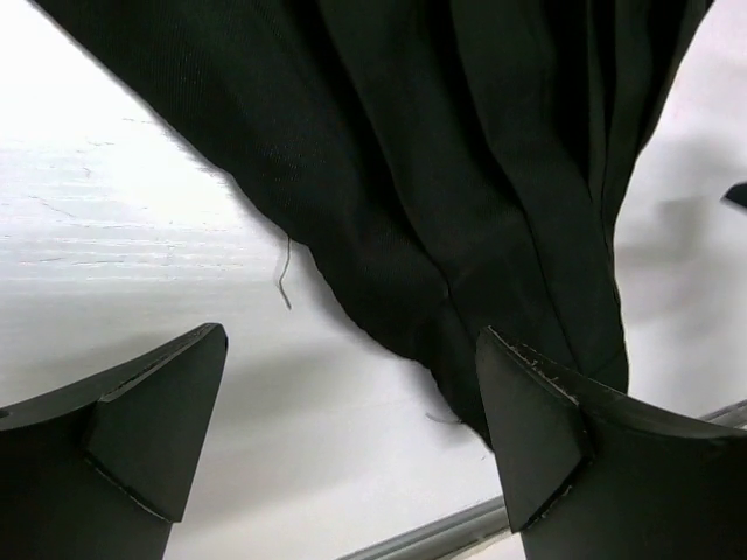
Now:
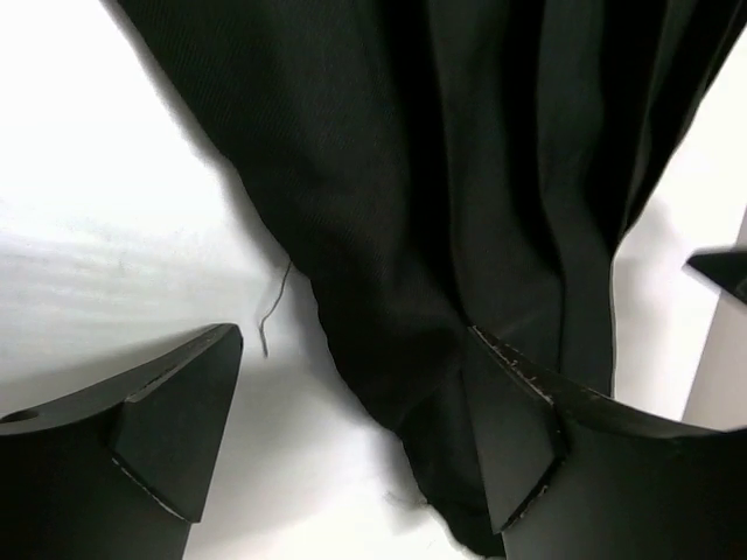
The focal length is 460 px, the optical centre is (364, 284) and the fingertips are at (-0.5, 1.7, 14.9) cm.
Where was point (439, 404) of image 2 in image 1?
[441, 329]
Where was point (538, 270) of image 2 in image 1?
[499, 206]
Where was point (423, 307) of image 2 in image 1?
[395, 254]
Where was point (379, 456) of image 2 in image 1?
[412, 382]
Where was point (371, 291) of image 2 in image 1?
[349, 245]
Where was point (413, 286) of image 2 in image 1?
[382, 238]
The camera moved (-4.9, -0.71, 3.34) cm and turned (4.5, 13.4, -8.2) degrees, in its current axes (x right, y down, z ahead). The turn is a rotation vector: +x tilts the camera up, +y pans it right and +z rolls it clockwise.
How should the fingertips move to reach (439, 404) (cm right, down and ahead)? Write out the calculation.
In image 1: (441, 329)
Lens distortion: small
Without the rotation = (441, 329) rotated by (-4.5, -13.4, 8.2) degrees = (323, 368)
Shift in x = 323 - 439 = -116 px
Pixels from centre = 323 - 364 = -41 px
Depth = (focal length · move right - pixels from centre · move ahead) / shift = (460 · (-4.9) - (-41) · 3.34) / (-116) = (-2254 - (-136.94)) / (-116) = -2117.06 / (-116) = 18.3 cm
Right of the camera = (x - centre x) · depth / focal length = (439 - 364) · 18.3 / 460 = 3.0 cm
Down from the camera = (y - centre y) · depth / focal length = (404 - 284) · 18.3 / 460 = 4.8 cm
From the fingertips = (right, down, depth) - fingertips = (3.0, 4.8, 18.3) - (-0.5, 1.7, 14.9) = (3.5, 3.1, 3.4) cm
Would the fingertips close on that exact spot? no
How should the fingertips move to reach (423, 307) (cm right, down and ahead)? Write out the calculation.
In image 1: (395, 254)
Lens distortion: small
Without the rotation = (395, 254) rotated by (-4.5, -13.4, 8.2) degrees = (288, 287)
Shift in x = 288 - 423 = -135 px
Pixels from centre = 288 - 364 = -76 px
Depth = (focal length · move right - pixels from centre · move ahead) / shift = (460 · (-4.9) - (-76) · 3.34) / (-135) = (-2254 - (-253.84)) / (-135) = -2000.16 / (-135) = 14.8 cm
Right of the camera = (x - centre x) · depth / focal length = (423 - 364) · 14.8 / 460 = 1.9 cm
Down from the camera = (y - centre y) · depth / focal length = (307 - 284) · 14.8 / 460 = 0.7 cm
From the fingertips = (right, down, depth) - fingertips = (1.9, 0.7, 14.8) - (-0.5, 1.7, 14.9) = (2.4, -1.0, -0.1) cm
Would the fingertips close on that exact spot? maybe
